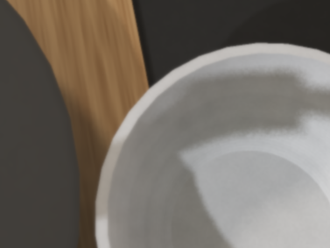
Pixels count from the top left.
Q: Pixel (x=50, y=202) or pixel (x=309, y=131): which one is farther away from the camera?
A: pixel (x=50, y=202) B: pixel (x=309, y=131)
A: B
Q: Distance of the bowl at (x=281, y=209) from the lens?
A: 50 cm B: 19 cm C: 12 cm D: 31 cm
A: B
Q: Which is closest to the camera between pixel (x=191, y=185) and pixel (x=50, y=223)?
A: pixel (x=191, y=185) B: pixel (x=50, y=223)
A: B
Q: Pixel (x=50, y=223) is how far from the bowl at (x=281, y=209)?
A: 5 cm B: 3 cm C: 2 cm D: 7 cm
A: D
